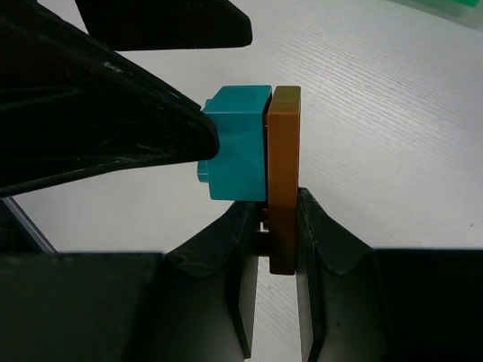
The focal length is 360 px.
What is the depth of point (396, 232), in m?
0.295
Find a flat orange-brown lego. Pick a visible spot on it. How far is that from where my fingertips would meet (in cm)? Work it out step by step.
Where the fingertips would meet: pixel (276, 194), depth ≈ 14.9 cm
Flat orange-brown lego: pixel (284, 155), depth ≈ 11.1 cm
Forward = object depth - fingertip depth = 11.1 - 14.9 = -3.8 cm
Right of the fingertips ≈ 0.2 cm
Down from the fingertips ≈ -1.7 cm
Distance = sqrt(forward^2 + right^2 + down^2) = sqrt((-3.8)^2 + 0.2^2 + (-1.7)^2) = 4.2 cm
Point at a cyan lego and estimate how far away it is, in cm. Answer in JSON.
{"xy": [237, 140], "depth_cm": 11.0}
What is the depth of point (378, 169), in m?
0.312
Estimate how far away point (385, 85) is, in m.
0.326
